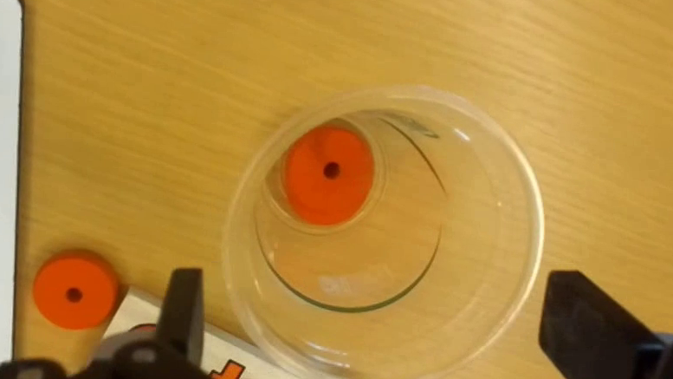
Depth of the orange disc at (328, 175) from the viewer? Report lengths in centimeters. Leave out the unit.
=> 28.1
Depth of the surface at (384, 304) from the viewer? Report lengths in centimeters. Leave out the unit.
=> 31.2
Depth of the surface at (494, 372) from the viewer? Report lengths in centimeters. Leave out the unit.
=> 33.4
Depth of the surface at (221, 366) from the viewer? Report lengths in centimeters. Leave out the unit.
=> 29.0
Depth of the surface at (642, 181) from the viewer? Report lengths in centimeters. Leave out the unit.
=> 32.1
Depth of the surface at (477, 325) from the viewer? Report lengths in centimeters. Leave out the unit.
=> 32.5
